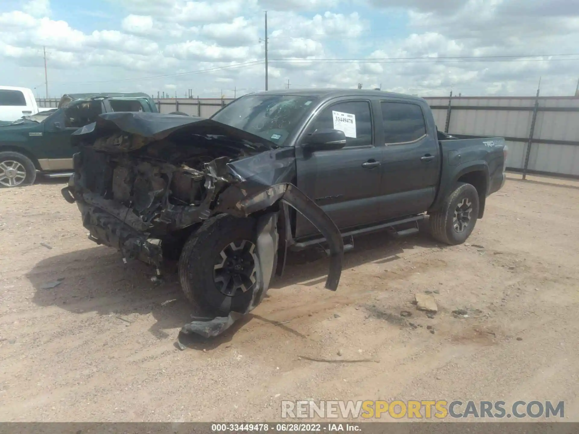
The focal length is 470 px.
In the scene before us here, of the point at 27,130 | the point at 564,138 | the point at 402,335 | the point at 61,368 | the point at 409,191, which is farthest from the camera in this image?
the point at 564,138

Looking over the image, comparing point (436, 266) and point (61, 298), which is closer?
point (61, 298)

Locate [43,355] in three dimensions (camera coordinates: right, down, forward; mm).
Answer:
(-1818, 1022, 3455)

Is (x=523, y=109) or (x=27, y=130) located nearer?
(x=27, y=130)

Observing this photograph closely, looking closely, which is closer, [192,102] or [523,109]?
[523,109]

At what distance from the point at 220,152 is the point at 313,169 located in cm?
88

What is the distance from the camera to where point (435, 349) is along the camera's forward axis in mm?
3760

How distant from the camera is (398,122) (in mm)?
5434

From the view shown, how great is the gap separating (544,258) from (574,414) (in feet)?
11.2

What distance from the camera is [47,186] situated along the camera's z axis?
32.0 feet

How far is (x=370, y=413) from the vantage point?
9.71 ft

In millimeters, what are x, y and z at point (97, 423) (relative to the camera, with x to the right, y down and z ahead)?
(-1131, 1221, 2758)

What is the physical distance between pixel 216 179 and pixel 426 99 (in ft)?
46.3

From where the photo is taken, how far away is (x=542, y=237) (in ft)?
23.1

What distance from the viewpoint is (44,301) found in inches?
169

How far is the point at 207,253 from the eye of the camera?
380 cm

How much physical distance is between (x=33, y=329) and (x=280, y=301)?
2116mm

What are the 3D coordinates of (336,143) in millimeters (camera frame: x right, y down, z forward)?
(431, -672, 4242)

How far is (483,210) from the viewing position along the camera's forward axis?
6824 mm

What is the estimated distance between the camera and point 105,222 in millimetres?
4223

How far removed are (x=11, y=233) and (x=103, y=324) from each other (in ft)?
10.6

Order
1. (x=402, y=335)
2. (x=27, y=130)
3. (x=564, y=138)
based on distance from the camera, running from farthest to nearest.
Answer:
(x=564, y=138) → (x=27, y=130) → (x=402, y=335)

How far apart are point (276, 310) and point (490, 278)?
2613mm
